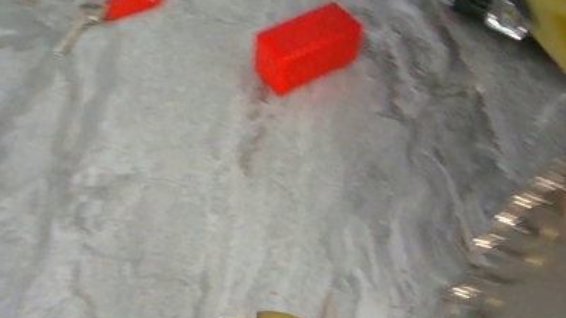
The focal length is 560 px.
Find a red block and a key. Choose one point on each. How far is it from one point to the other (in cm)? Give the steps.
Red block: at (297, 52), depth ≈ 31.7 cm
Key: at (94, 10), depth ≈ 37.5 cm
Difference in the image plane ≈ 13.6 cm
Depth difference = 37.5 - 31.7 = 5.8 cm
Total distance = sqrt(difference in the image plane^2 + depth difference^2) = sqrt(13.6^2 + 5.8^2) = 14.8 cm
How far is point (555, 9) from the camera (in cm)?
7.2
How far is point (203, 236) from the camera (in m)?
0.274
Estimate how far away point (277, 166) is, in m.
0.302
